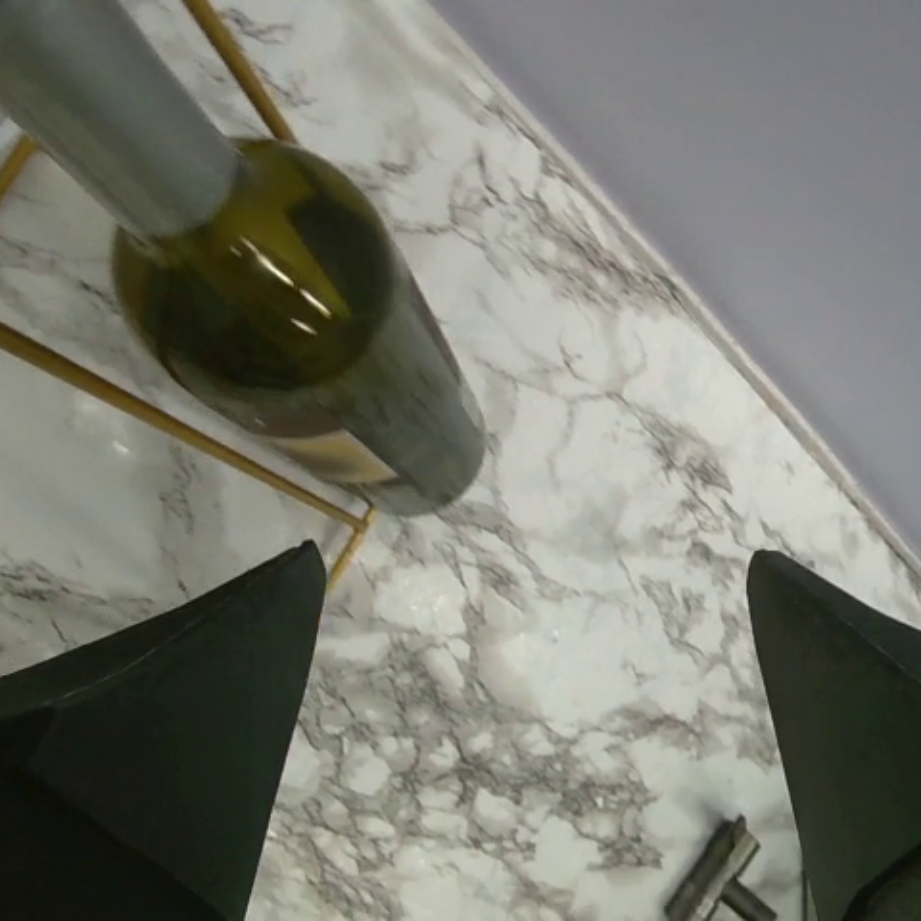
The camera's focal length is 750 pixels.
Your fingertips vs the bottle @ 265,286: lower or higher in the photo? In the photo, the fingertips appear lower than the bottle @ 265,286.
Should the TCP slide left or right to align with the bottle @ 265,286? Compared with the jaws, the bottle @ 265,286 is off to the left.
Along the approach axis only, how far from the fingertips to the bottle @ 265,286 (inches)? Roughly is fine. Measured along the approach axis, the fingertips are short of the bottle @ 265,286 by 3 in.
